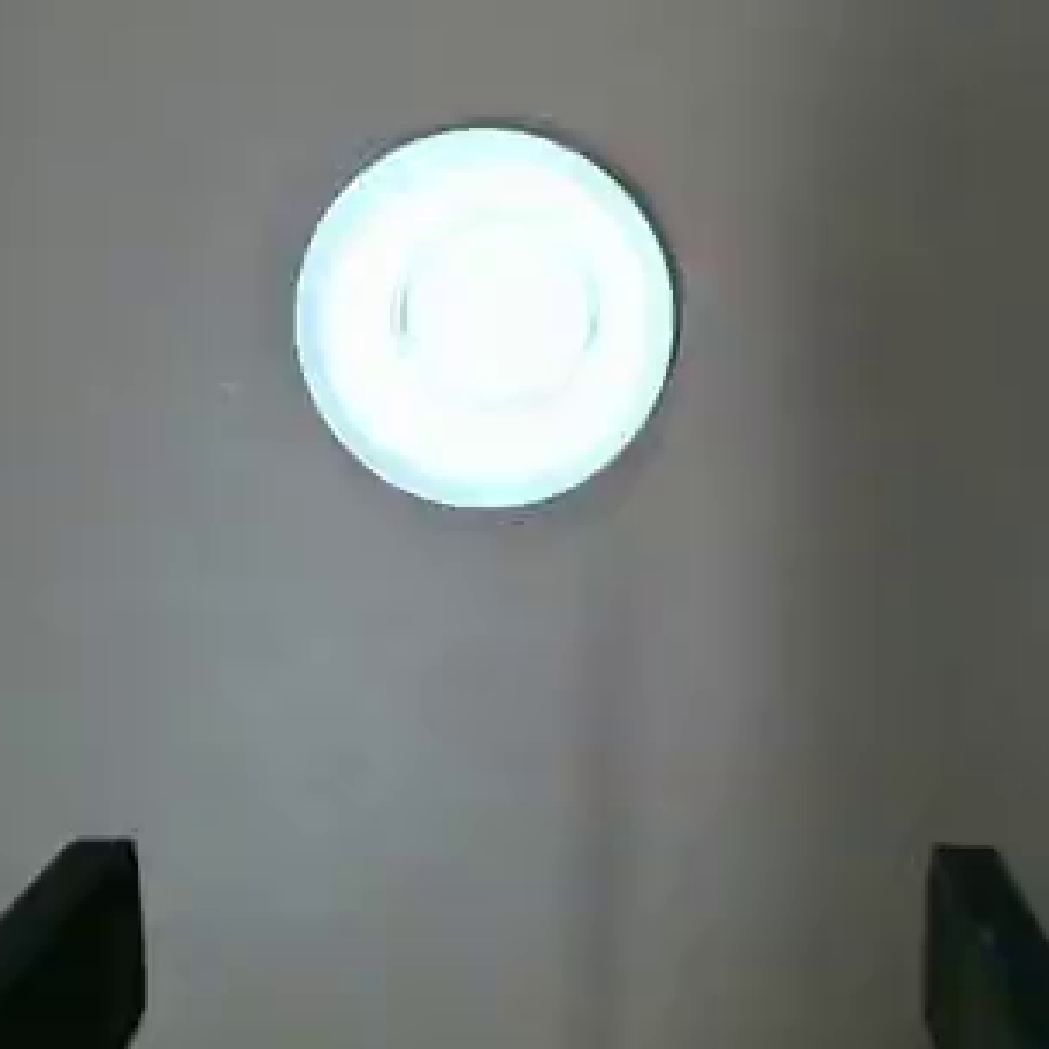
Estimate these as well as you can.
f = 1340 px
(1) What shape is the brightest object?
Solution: It is circular, with a fainter ring inside it.
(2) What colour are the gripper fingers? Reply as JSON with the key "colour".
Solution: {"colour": "black"}
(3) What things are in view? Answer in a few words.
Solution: A round white object, a grey surface and two dark gripper fingers.
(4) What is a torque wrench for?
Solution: It tightens a nut or bolt to a set torque.
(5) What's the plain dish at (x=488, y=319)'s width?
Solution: 19.0 cm
